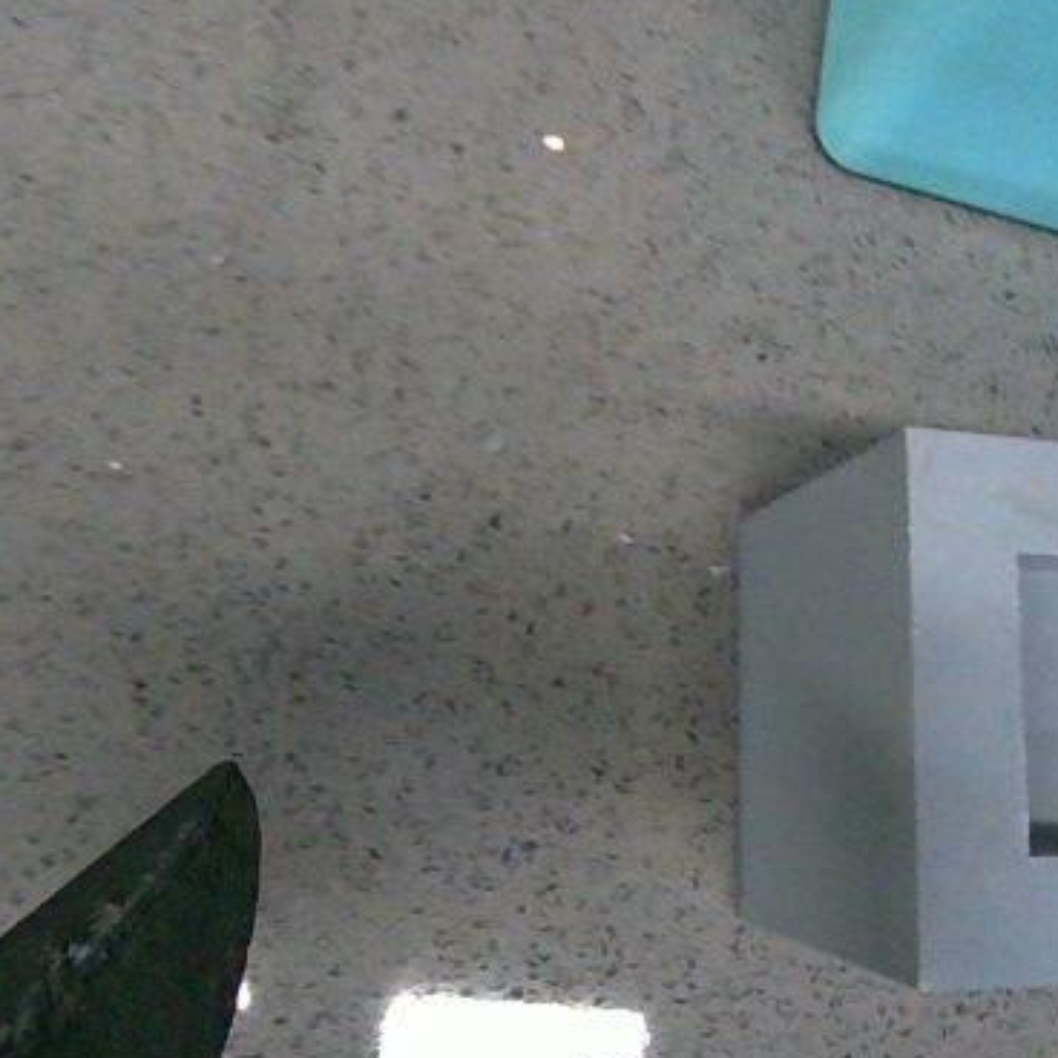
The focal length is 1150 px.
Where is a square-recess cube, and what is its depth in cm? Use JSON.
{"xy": [907, 740], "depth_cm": 18.3}
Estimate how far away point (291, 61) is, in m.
0.256
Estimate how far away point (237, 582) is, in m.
0.235
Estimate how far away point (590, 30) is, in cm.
27.6
